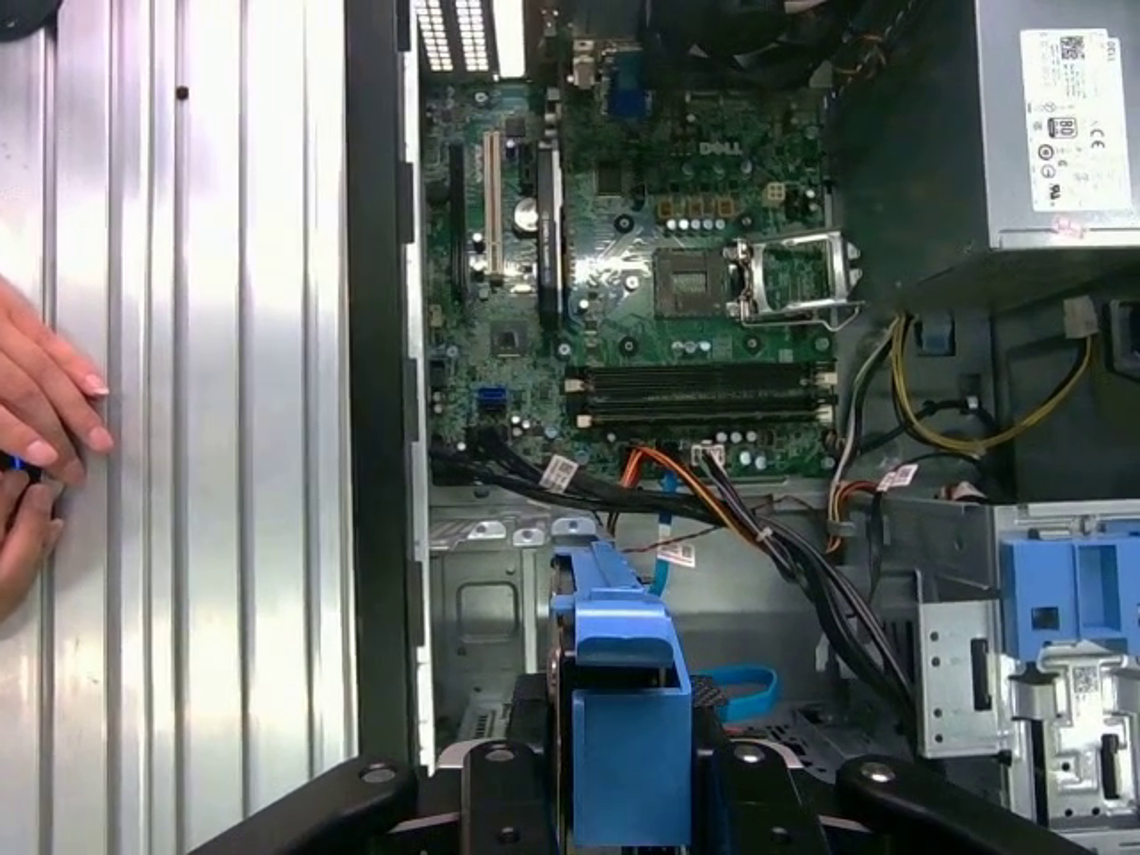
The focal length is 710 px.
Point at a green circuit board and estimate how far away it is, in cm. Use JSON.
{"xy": [709, 170], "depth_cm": 43.5}
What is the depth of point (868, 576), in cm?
38.2
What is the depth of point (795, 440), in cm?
43.0
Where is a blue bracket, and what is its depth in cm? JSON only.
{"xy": [631, 734], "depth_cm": 12.1}
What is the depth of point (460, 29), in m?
0.38
